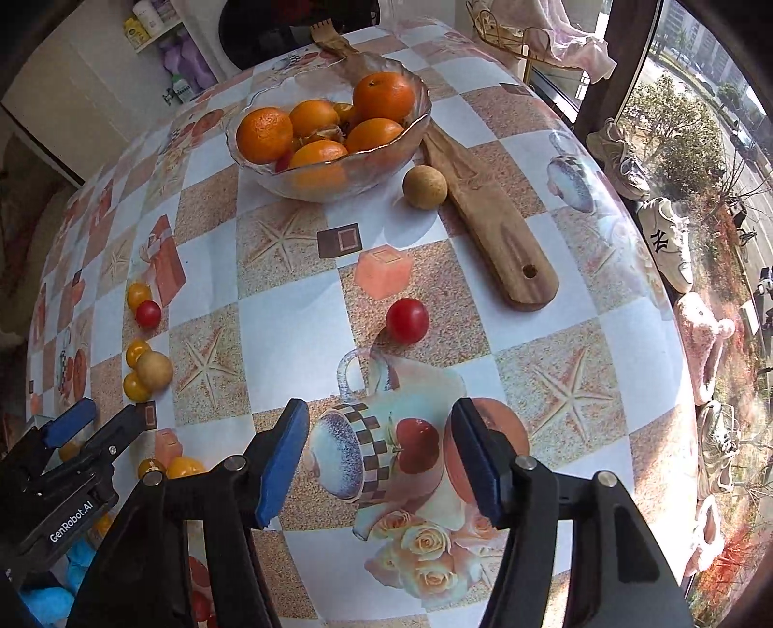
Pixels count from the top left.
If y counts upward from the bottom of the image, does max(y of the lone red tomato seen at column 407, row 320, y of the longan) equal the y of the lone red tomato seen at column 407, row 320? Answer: No
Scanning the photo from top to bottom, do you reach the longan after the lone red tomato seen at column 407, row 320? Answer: No
